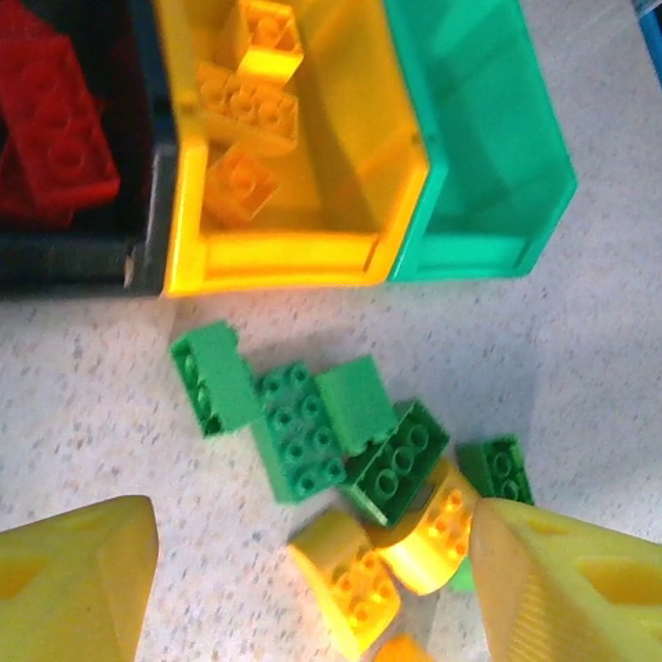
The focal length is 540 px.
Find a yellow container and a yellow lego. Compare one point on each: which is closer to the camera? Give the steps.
Yellow container: pixel (352, 138), depth ~ 28.7 cm
Yellow lego: pixel (355, 592), depth ~ 24.9 cm
Depths: 24.9 < 28.7
Answer: yellow lego
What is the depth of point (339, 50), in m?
0.289
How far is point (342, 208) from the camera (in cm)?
30.1
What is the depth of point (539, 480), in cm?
35.4
